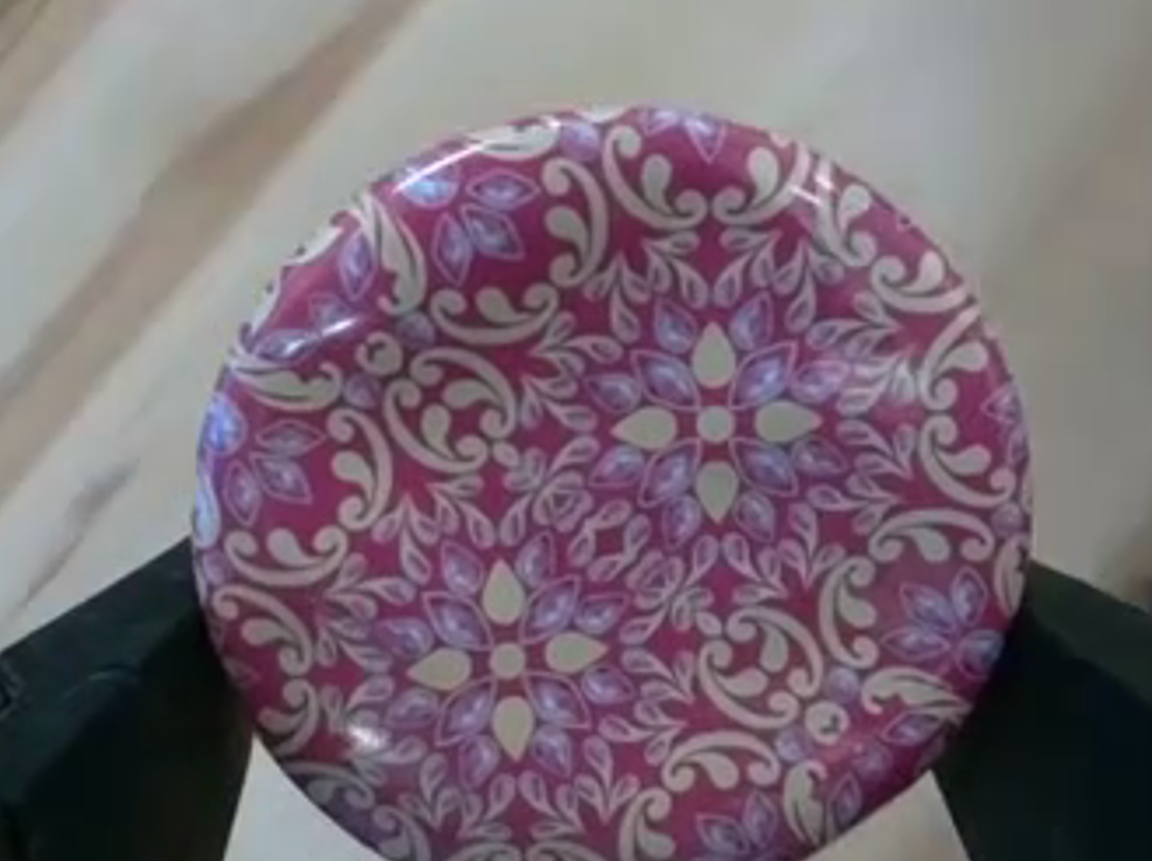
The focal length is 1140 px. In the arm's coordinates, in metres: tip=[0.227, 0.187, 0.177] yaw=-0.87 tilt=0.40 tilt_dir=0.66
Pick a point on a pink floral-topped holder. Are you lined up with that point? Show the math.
Pink floral-topped holder: pixel (611, 495)
Going straight down, the gripper lands at: (589, 601)
Gap right in the image ≈ -0.001 m
Gap up in the image ≈ 0.011 m
Image right, in the arm's axes = (cos(yaw), sin(yaw)) = (cos(-0.87), sin(-0.87)) = (0.645, -0.764)
Image up, in the arm's axes = (-sin(yaw), cos(yaw)) = (0.764, 0.645)
Move = gap right · image right + gap up · image up = -0.001 · (0.645, -0.764) + 0.011 · (0.764, 0.645) = (0.008, 0.008) m
New position = tip + move = (0.227, 0.187) + (0.008, 0.008) = (0.235, 0.195) m
Length of the move = √(0.008² + 0.008²) = 0.011 m
Lined up (within 0.02 m)? 0.011 < 0.02, so yes
